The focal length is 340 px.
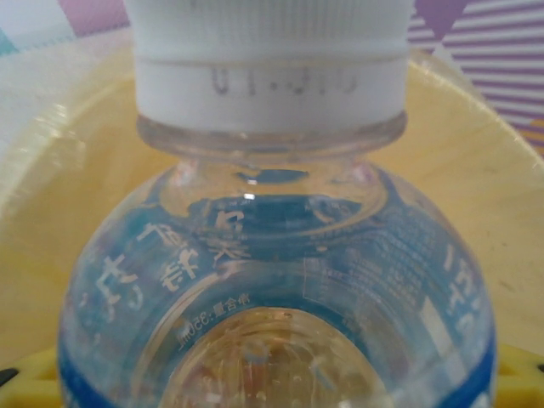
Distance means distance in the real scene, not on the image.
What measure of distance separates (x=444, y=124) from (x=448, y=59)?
0.330ft

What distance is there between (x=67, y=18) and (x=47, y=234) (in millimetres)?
509

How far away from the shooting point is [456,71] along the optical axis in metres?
0.250

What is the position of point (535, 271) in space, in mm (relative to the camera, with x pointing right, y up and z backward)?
(144, -36, -179)

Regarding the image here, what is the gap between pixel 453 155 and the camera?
7.66 inches

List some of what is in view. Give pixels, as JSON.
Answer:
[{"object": "clear bottle", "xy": [272, 280]}]

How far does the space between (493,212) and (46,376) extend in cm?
21.8

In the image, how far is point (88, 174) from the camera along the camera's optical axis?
0.518ft

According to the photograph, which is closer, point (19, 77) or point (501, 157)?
point (501, 157)

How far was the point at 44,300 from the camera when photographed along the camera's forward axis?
14.6cm

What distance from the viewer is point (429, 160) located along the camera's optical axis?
207 millimetres

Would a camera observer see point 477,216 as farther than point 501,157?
Yes

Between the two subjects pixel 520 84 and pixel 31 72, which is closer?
pixel 520 84

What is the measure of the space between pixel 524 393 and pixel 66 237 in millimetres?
174

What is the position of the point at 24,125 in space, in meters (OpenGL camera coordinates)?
(-0.339, 0.111, -0.460)

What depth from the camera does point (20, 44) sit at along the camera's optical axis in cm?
50.5

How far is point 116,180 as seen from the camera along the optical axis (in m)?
0.178

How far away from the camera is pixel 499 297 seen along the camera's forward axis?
196 millimetres
